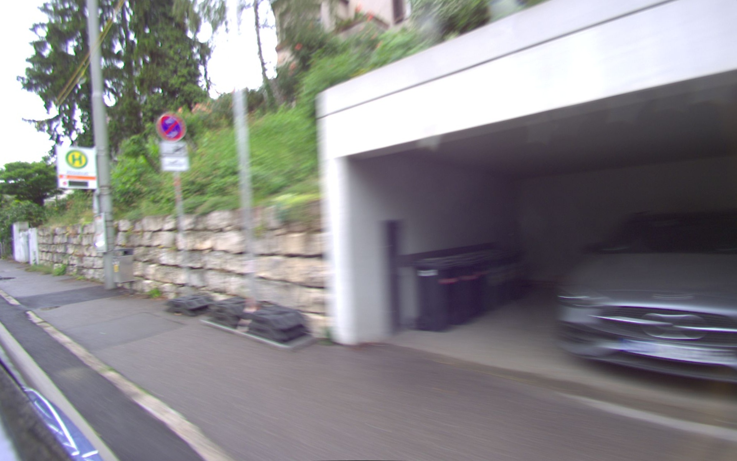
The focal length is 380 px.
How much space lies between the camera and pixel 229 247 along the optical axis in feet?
20.1

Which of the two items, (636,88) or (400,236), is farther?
(400,236)

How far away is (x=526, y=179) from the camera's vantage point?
8.34 metres

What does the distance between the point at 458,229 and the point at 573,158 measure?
7.77 feet

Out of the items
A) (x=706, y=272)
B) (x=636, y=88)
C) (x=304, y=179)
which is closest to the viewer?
(x=636, y=88)

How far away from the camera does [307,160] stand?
681 cm

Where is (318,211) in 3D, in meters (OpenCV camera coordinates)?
(-0.54, -0.21, 4.67)

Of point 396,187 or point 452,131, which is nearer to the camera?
point 452,131

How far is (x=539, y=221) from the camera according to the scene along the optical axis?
8.21 metres

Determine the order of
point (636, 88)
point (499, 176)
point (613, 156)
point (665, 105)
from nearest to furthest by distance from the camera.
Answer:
point (636, 88) → point (665, 105) → point (613, 156) → point (499, 176)

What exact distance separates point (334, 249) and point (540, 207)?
5.45 meters

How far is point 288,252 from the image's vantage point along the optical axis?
16.9ft

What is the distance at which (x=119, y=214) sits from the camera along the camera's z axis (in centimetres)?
1113

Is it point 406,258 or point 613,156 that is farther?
point 613,156

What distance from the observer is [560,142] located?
5.27m

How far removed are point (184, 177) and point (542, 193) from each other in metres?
7.76

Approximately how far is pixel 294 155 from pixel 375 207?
2.72m

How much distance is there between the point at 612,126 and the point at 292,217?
13.1ft

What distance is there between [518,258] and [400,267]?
2877 mm

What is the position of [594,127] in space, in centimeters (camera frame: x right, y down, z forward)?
(270, -115, 446)

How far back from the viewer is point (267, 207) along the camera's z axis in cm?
555

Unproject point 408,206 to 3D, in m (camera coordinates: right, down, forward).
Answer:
(0.62, -0.29, 5.16)

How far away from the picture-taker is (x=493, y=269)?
598 cm
